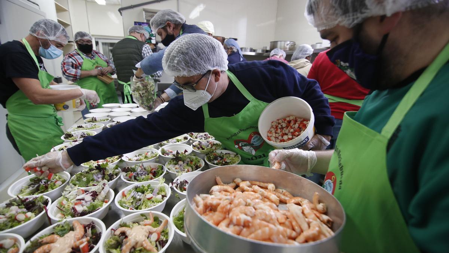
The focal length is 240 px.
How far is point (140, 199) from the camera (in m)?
0.787
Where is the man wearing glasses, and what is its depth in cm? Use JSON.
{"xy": [216, 101], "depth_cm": 94.3}
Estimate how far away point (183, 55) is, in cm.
81.0
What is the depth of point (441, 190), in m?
0.365
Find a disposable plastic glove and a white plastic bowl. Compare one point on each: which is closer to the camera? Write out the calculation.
Disposable plastic glove: pixel (50, 162), depth ≈ 83.0 cm
White plastic bowl: pixel (94, 214), depth ≈ 69.6 cm
Depths: 69.6 < 83.0
Closer to the camera: white plastic bowl
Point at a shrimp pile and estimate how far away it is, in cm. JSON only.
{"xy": [264, 213], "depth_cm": 48.6}
